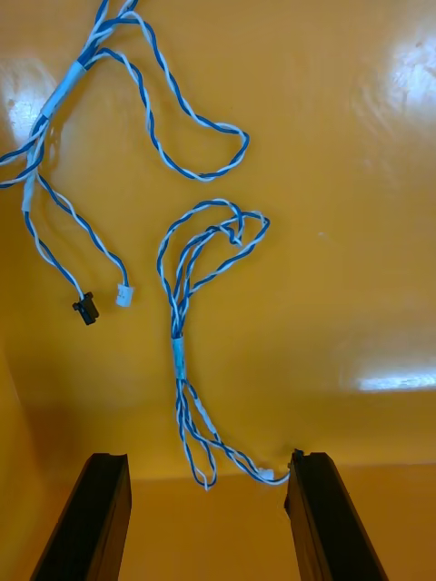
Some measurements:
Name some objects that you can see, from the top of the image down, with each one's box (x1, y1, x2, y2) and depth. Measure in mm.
blue white twisted cable: [0, 0, 250, 306]; 111 mm
blue white twisted cable: [157, 199, 288, 490]; 144 mm

